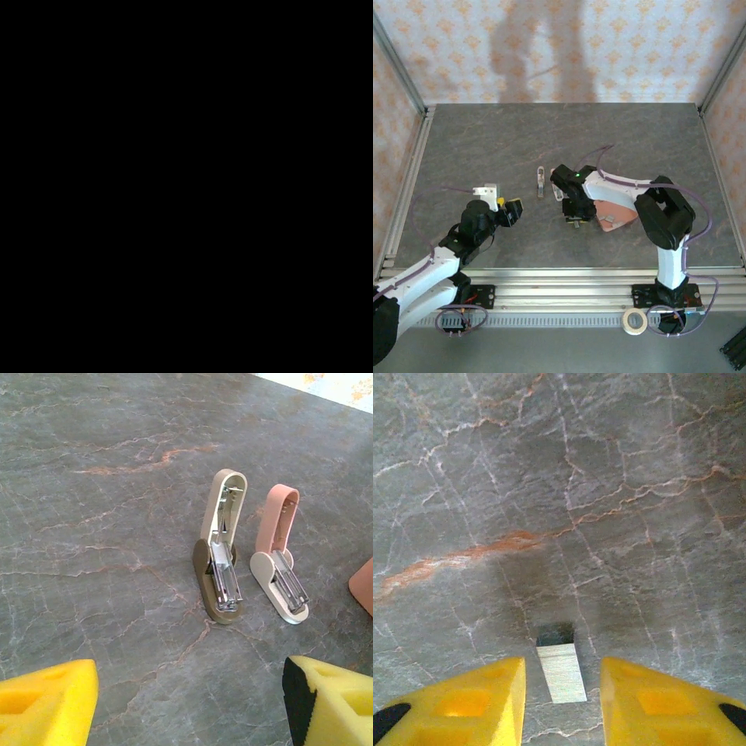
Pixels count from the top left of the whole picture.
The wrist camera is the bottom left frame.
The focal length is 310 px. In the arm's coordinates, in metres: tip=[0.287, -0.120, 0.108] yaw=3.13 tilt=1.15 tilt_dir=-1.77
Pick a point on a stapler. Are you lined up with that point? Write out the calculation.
Stapler: pixel (280, 570)
Where the gripper would land, going straight down: (121, 726)
Gap right in the image ≈ 0.114 m
Gap up in the image ≈ 0.119 m
Image right, in the arm's axes = (cos(yaw), sin(yaw)) = (cos(3.13), sin(3.13)) = (-1.000, 0.012)
Image up, in the arm's axes = (-sin(yaw), cos(yaw)) = (-0.012, -1.000)
Move = gap right × image right + gap up × image up = 0.114 × (-1.000, 0.012) + 0.119 × (-0.012, -1.000) = (-0.115, -0.118) m
New position = tip + move = (0.287, -0.120) + (-0.115, -0.118) = (0.172, -0.238) m
Distance to move = √((-0.115)² + (-0.118)²) = 0.165 m
Lined up (within 0.02 m)? 0.165 ≥ 0.02, so no
